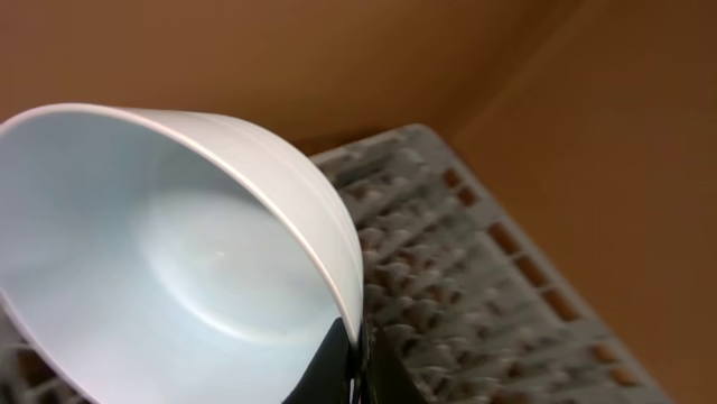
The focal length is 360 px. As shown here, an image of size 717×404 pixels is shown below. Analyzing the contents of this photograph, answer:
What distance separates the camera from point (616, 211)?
0.53 metres

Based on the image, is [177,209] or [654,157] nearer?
[177,209]

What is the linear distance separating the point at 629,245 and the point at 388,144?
1.267 feet

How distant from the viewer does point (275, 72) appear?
1.118ft

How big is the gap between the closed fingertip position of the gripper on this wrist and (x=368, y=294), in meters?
0.31

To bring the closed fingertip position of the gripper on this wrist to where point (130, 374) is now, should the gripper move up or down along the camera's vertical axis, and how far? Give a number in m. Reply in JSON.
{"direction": "down", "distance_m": 0.027}

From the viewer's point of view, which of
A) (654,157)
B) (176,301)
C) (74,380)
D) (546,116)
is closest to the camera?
(74,380)

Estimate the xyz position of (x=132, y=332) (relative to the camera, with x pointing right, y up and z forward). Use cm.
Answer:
(-8.2, -4.9, 13.4)

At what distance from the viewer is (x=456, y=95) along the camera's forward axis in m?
0.57

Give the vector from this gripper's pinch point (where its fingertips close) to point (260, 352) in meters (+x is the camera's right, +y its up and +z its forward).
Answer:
(-0.038, -0.026, 0.051)

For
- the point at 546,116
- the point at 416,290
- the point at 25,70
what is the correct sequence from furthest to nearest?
the point at 546,116 > the point at 416,290 > the point at 25,70

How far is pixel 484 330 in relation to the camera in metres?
0.44

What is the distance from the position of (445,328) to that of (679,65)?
436 mm

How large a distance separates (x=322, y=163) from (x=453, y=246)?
0.23 metres

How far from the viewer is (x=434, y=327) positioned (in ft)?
1.36

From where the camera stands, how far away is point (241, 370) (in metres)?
0.14

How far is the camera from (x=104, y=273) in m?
0.13

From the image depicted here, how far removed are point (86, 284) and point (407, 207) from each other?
406mm

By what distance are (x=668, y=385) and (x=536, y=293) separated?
257mm

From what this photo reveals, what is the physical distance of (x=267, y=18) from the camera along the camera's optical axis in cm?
28.9

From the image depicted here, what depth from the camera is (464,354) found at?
0.41 m

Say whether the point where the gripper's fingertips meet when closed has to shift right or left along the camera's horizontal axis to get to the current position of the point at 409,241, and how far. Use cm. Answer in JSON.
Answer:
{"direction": "right", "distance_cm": 7.1}

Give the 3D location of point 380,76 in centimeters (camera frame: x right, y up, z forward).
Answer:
(3.0, 14.7, 43.1)

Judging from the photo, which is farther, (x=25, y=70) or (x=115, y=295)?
(x=25, y=70)

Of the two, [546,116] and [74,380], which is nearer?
[74,380]

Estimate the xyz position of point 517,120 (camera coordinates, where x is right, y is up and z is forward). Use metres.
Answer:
(0.273, 0.135, 0.610)

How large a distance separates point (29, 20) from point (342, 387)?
0.909ft
